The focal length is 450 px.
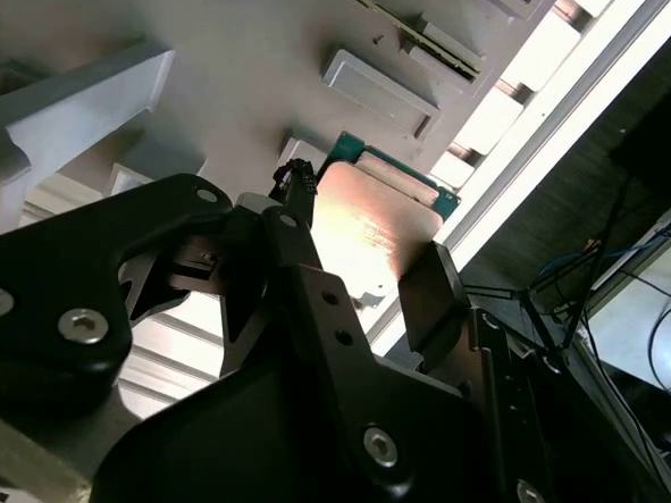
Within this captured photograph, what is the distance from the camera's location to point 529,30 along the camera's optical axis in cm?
20.6

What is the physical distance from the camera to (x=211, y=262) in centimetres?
10.8

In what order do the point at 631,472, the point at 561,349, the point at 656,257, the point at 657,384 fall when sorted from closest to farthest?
the point at 631,472
the point at 561,349
the point at 656,257
the point at 657,384

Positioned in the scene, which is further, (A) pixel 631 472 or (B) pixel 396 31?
(B) pixel 396 31

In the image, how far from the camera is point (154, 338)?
1.053 feet

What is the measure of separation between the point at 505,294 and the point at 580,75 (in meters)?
1.08

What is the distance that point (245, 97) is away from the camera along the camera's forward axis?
0.23 metres

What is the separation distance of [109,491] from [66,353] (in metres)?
0.02

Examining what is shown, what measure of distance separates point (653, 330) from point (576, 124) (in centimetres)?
129.7

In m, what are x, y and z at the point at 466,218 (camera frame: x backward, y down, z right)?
(-0.269, -0.020, 0.078)

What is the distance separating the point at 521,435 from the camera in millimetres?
81

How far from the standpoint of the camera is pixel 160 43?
0.21 m

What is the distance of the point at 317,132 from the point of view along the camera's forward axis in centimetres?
23.3

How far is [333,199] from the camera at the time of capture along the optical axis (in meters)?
0.14

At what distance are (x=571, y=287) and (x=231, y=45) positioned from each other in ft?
4.14

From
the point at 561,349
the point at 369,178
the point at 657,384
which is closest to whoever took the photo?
the point at 369,178

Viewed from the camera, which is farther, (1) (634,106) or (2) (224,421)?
(1) (634,106)

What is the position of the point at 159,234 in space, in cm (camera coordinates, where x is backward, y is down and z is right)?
(-9.2, -0.3, -3.6)

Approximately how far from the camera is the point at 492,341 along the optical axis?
109 mm

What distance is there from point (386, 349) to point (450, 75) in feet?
0.64

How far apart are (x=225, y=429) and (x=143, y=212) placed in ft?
0.17

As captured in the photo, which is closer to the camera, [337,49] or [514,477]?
[514,477]

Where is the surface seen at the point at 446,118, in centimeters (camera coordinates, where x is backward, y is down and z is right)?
(-22.8, -6.7, 5.6)
